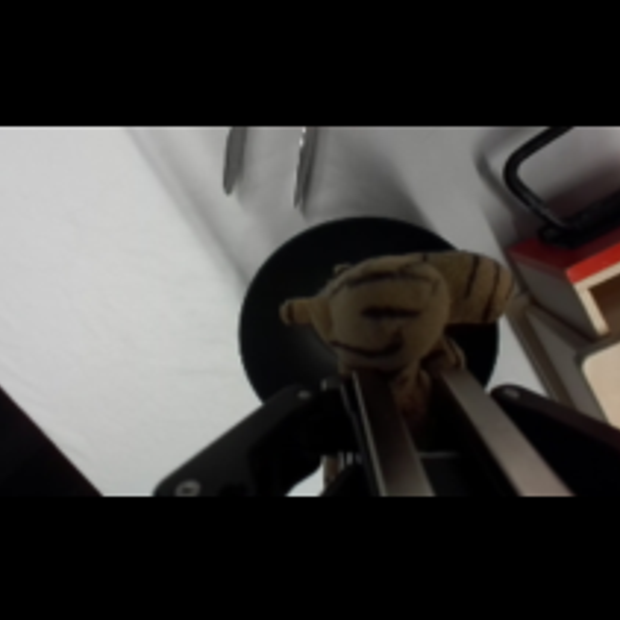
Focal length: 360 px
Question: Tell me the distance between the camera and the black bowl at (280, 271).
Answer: 24 centimeters.

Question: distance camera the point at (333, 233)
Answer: 23 centimeters.

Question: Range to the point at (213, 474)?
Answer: 8 centimeters.

